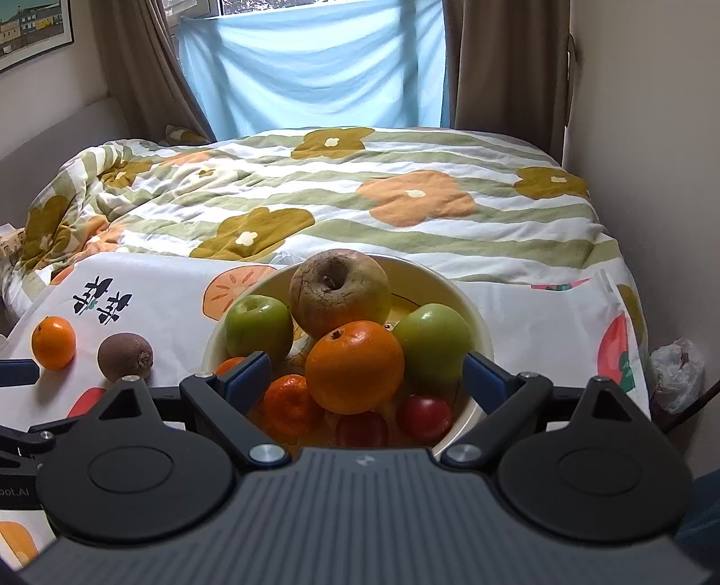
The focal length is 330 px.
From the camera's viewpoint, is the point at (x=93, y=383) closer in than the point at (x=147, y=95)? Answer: Yes
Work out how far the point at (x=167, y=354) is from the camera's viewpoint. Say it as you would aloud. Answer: Twenty-six centimetres
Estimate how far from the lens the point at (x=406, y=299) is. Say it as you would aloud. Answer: Twenty-eight centimetres
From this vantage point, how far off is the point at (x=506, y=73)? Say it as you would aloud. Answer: One hundred six centimetres
